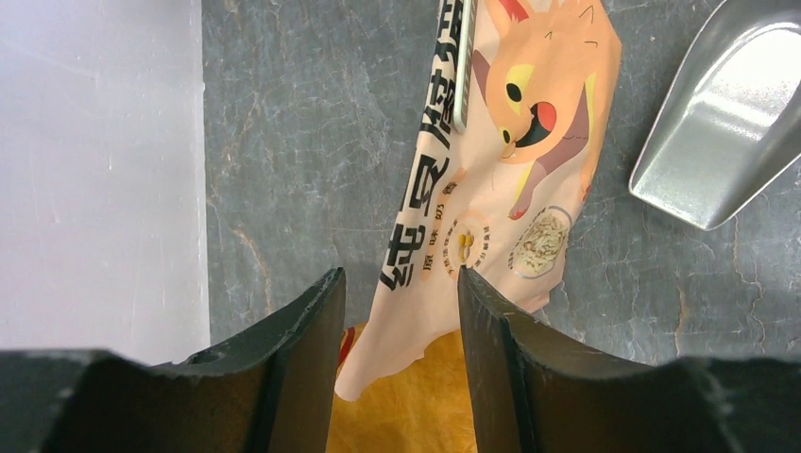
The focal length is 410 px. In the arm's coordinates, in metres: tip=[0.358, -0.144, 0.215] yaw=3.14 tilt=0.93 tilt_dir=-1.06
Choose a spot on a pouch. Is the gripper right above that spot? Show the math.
Pouch: pixel (502, 189)
Going straight down, the gripper lands at: (491, 247)
Gap right in the picture ≈ 0.006 m
Gap up in the picture ≈ 0.032 m
Picture right, in the arm's axes = (cos(yaw), sin(yaw)) = (cos(3.14), sin(3.14)) = (-1.000, 0.002)
Picture up, in the arm's axes = (-sin(yaw), cos(yaw)) = (-0.002, -1.000)
Move = gap right × picture right + gap up × picture up = 0.006 × (-1.000, 0.002) + 0.032 × (-0.002, -1.000) = (-0.006, -0.032) m
Target = tip + move = (0.358, -0.144) + (-0.006, -0.032) = (0.352, -0.176) m
Length of the move = √((-0.006)² + (-0.032)²) = 0.033 m
Lined up (within 0.02 m)? 0.033 ≥ 0.02, so no
